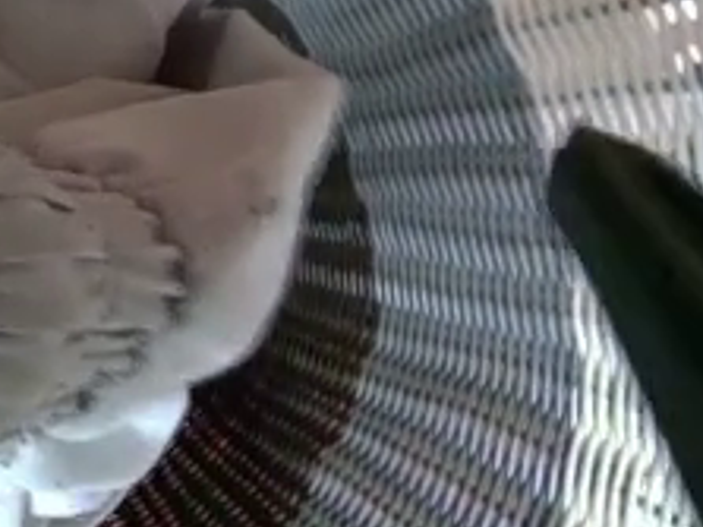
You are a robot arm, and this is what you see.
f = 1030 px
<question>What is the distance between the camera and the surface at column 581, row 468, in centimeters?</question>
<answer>Estimated at 51.7 centimeters.</answer>
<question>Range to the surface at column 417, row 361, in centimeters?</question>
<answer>That's 60.3 centimeters.</answer>
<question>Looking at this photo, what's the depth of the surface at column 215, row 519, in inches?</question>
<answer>Maybe 25.7 inches.</answer>
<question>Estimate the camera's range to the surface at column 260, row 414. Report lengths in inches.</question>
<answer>I'd say 26.1 inches.</answer>
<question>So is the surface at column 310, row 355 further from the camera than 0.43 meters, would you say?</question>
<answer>Yep</answer>
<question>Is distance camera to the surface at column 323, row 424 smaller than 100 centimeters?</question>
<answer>Yep</answer>
